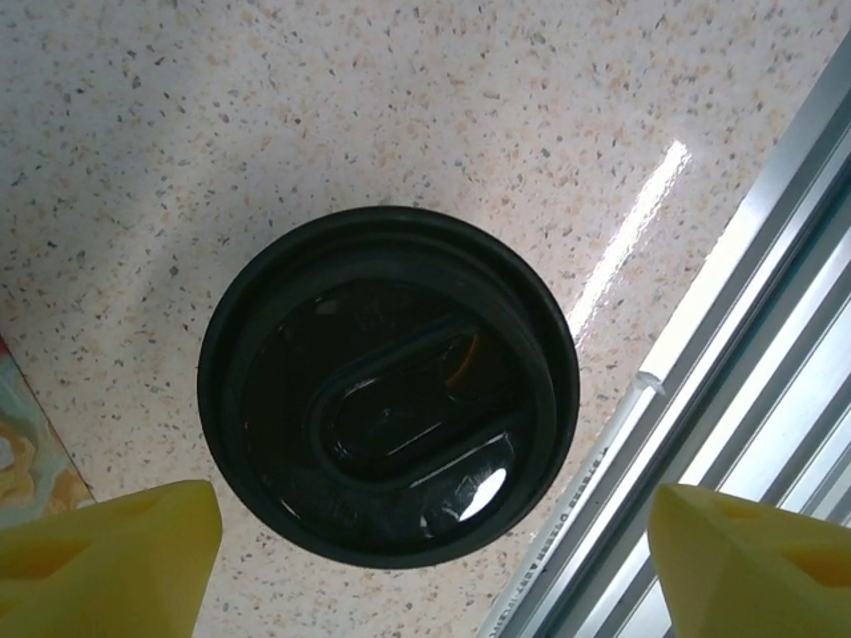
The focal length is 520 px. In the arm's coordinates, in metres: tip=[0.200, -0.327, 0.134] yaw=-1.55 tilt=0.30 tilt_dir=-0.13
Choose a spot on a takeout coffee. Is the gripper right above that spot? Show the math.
Takeout coffee: pixel (388, 386)
Spot straight below the gripper: (429, 465)
Gap right in the picture: about -0.009 m
Gap up in the picture: about 0.018 m
Picture right, in the arm's axes = (cos(yaw), sin(yaw)) = (cos(-1.55), sin(-1.55)) = (0.021, -1.000)
Picture up, in the arm's axes = (-sin(yaw), cos(yaw)) = (1.000, 0.021)
Move = gap right * picture right + gap up * picture up = -0.009 * (0.021, -1.000) + 0.018 * (1.000, 0.021) = (0.018, 0.009) m
Goal = tip + move = (0.200, -0.327) + (0.018, 0.009) = (0.218, -0.318) m
Length of the move = sqrt(0.018^2 + 0.009^2) = 0.02012 m
Lined up (within 0.02 m)? 0.02012 >= 0.02, so no
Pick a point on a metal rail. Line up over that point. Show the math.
Metal rail: pixel (785, 399)
Spot straight below the gripper: (429, 465)
Gap right in the picture: about 0.155 m
Gap up in the picture: about -0.022 m (measured parallel to the ground, though from here the point appears above the landing spot)
Picture right, in the arm's axes = (cos(yaw), sin(yaw)) = (cos(-1.55), sin(-1.55)) = (0.021, -1.000)
Picture up, in the arm's axes = (-sin(yaw), cos(yaw)) = (1.000, 0.021)
Move = gap right * picture right + gap up * picture up = 0.155 * (0.021, -1.000) + (-0.022) * (1.000, 0.021) = (-0.019, -0.155) m
Goal = tip + move = (0.200, -0.327) + (-0.019, -0.155) = (0.181, -0.482) m
Length of the move = sqrt((-0.019)^2 + (-0.155)^2) = 0.156 m
Lined up before the move (within 0.02 m)? 0.156 >= 0.02, so no
